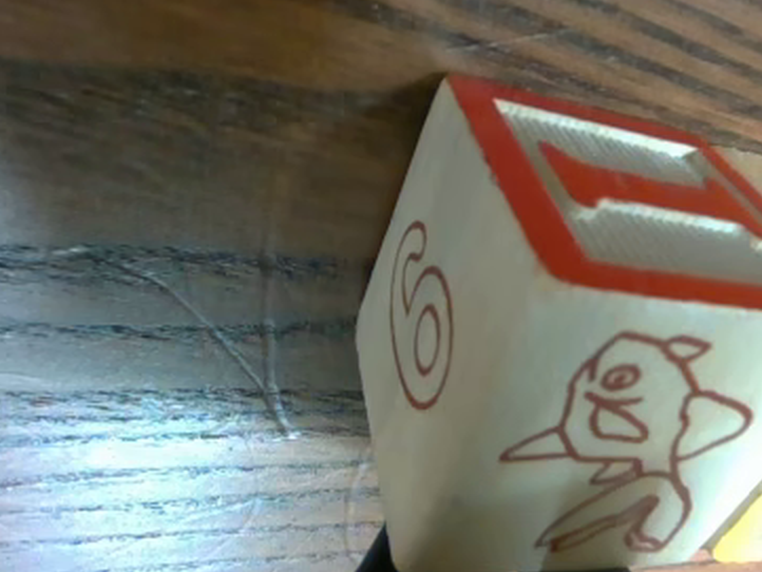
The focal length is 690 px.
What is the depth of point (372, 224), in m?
0.069
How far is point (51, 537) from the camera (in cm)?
8.5
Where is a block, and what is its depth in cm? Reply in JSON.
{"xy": [617, 334], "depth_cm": 4.2}
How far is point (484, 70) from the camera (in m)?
0.062
